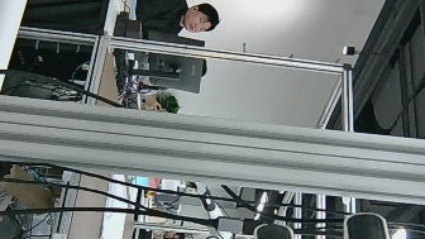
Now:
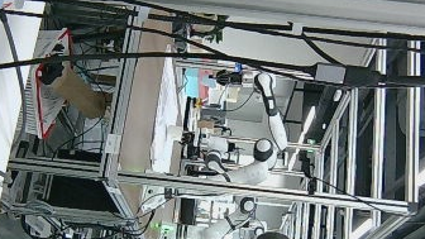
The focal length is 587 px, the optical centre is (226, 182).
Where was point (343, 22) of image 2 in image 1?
[241, 183]
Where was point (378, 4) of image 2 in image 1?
[270, 170]
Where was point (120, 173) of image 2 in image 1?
out of view
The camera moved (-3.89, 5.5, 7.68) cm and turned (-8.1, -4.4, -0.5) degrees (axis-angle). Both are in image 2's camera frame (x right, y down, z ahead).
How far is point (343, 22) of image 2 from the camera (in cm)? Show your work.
Same point in image 1: (241, 183)
Lens distortion: small
Corrected for the turn = (241, 183) rotated by (8.1, 4.4, 0.5) degrees = (287, 100)
Shift in y = 100 - 22 = 78 px
Pixels from centre = 100 - 182 = -82 px
Depth = (focal length · move down - pixels from centre · move ahead) / shift = (587 · 5.5 - (-82) · 7.68) / 78 = (3228.5 - (-629.76)) / 78 = 3858.26 / 78 = 49.5 cm
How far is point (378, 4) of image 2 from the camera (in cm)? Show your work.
Same point in image 1: (270, 170)
Lens distortion: small
Corrected for the turn = (270, 170) rotated by (8.1, 4.4, 0.5) degrees = (317, 86)
Shift in y = 86 - 4 = 82 px
Pixels from centre = 86 - 182 = -96 px
Depth = (focal length · move down - pixels from centre · move ahead) / shift = (587 · 5.5 - (-96) · 7.68) / 82 = (3228.5 - (-737.28)) / 82 = 3965.78 / 82 = 48.4 cm
